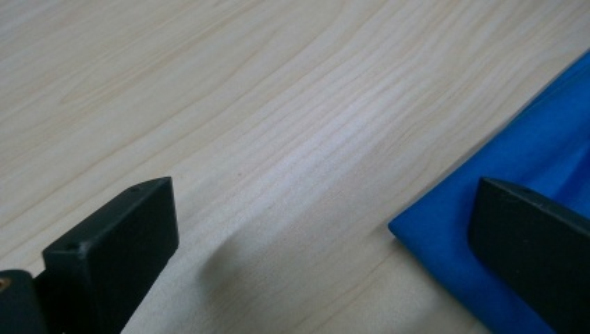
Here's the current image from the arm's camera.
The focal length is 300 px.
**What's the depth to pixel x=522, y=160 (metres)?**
0.096 metres

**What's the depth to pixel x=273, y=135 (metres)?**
0.128 metres

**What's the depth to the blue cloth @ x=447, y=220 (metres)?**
0.090 metres

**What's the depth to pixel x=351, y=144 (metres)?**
0.122 metres

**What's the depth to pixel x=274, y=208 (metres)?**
0.112 metres

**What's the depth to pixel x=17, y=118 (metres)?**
0.152 metres

